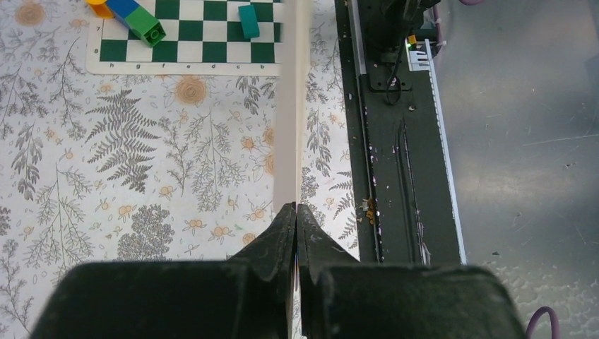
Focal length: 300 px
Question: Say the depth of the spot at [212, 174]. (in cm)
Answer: around 43.4 cm

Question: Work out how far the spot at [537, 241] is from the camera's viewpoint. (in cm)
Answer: around 46.7 cm

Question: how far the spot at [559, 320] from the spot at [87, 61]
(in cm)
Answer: around 79.7 cm

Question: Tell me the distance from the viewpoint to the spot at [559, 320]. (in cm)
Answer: around 44.7 cm

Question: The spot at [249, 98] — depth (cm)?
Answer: around 46.3 cm

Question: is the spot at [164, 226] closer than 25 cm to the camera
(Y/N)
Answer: N

